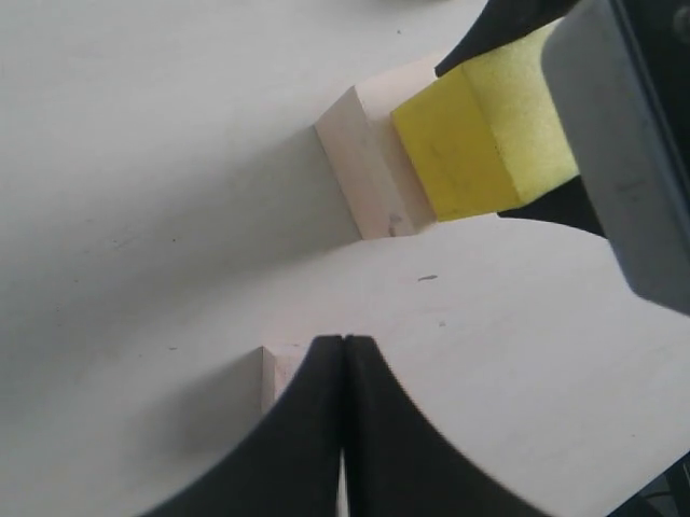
Input: What's the straight distance from the whitish cube at (272, 377) over to the point at (542, 316)? Roughly is fine.
Output: The distance is about 20 cm.
Input: Say whether the whitish cube at (272, 377) is located less than 20 cm from the camera that shot this.
Output: No
Input: Estimate the camera's range to the point at (542, 316). Roughly is fine.
Output: 37 cm, roughly.
Input: Find the depth of the point at (253, 198). Roughly is fine.
Output: It's about 32 cm away.
Input: So how far away from us is the point at (425, 158) in this picture? Roughly is fine.
Output: 26 cm from the camera.
